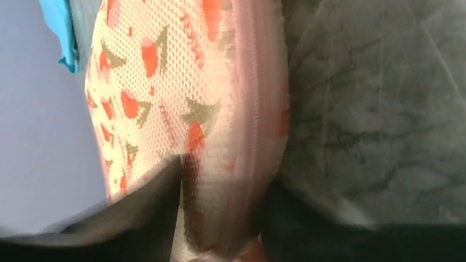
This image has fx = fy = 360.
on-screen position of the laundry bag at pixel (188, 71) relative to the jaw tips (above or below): Above
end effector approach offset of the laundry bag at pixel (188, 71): 1.8cm
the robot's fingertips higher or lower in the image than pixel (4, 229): Higher
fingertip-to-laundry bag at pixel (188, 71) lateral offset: Left by 1.1cm
